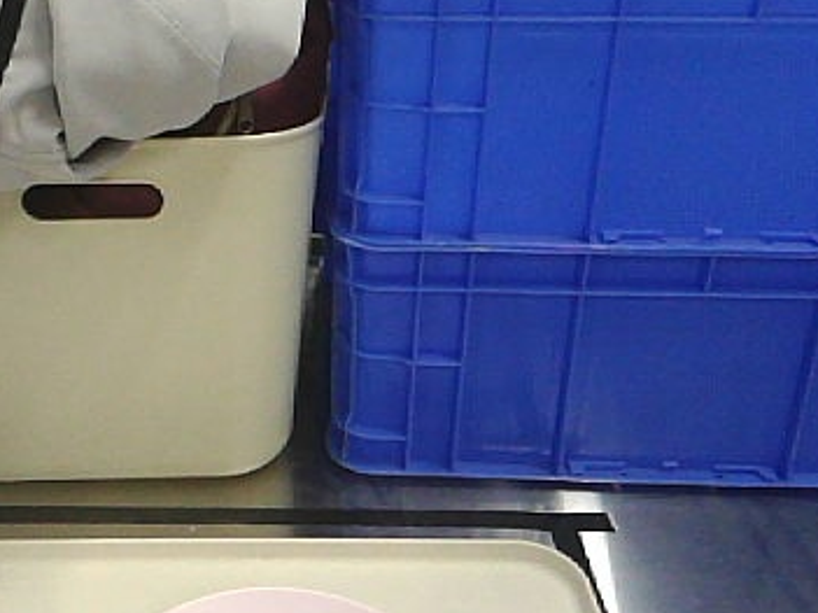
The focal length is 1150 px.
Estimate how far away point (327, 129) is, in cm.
65.2
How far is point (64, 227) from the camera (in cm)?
63.7
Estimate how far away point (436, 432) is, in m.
0.709
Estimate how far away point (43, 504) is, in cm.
71.7
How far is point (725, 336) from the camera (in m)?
0.680
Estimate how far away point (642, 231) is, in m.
0.646
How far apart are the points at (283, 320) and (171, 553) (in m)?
0.149
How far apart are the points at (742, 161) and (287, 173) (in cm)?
25.0
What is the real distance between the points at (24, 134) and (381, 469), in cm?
33.0
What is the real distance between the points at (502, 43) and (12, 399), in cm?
34.5
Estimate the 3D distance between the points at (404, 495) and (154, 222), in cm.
23.5
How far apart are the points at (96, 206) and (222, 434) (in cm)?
16.3
